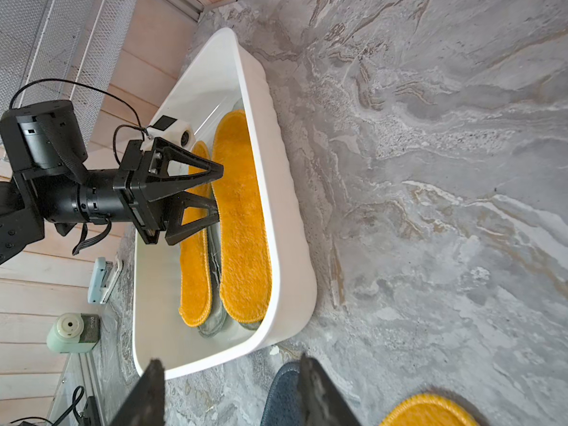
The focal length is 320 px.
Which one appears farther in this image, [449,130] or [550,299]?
[449,130]

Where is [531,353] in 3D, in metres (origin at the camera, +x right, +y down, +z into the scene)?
(0.130, 0.070, 0.200)

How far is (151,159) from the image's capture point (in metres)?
0.276

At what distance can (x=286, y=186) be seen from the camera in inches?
11.97

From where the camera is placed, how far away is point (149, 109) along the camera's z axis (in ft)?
2.211

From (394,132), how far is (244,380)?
0.862 ft

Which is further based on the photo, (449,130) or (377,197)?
(377,197)

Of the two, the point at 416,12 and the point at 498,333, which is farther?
the point at 416,12

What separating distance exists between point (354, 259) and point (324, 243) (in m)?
0.033

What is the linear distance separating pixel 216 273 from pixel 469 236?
25.2cm

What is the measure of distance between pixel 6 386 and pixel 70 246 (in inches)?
13.80

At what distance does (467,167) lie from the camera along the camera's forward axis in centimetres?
23.7

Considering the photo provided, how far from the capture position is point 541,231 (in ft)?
0.678

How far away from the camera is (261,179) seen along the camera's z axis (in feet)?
0.865

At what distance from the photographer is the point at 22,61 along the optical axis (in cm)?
46.6

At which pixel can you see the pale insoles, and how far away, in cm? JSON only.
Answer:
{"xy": [215, 326], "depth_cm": 35.7}

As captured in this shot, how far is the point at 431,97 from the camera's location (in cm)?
26.3

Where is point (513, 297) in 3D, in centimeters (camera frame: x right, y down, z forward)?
(12.8, 4.4, 20.9)
